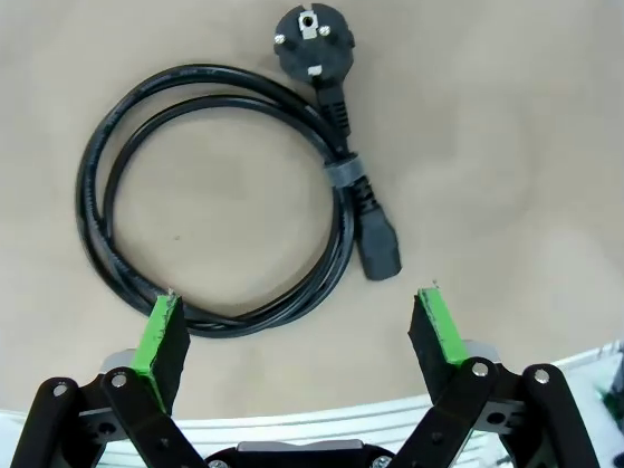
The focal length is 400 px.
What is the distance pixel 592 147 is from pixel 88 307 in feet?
1.175

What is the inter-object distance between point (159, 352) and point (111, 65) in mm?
165

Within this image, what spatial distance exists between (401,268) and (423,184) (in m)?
0.050

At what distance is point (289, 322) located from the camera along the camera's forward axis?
0.243 meters

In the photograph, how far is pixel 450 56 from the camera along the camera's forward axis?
205 millimetres

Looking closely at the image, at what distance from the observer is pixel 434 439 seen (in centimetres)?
7.8

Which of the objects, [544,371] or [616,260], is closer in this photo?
[544,371]

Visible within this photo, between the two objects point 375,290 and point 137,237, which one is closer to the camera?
point 137,237

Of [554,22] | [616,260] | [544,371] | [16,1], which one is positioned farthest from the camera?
[616,260]

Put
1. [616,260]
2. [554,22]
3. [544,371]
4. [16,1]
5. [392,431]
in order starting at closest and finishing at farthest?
[544,371]
[16,1]
[554,22]
[616,260]
[392,431]

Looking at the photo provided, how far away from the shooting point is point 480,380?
0.095 metres

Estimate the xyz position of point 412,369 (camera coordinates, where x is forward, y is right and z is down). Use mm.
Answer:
(271, 72, 96)

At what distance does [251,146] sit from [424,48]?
11.1 cm

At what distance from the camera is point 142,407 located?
85 millimetres

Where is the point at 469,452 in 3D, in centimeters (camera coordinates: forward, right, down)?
(52.1, 24.1, 33.2)

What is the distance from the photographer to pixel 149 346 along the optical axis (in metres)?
0.109

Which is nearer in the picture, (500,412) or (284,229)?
(500,412)

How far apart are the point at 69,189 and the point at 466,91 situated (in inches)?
9.43

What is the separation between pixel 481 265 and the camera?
0.249 m

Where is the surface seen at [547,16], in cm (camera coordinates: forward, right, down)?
(19.9, 15.1, -13.7)

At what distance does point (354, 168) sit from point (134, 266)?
142mm

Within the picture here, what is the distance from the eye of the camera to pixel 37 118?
0.194m

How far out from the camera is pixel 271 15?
0.626 ft
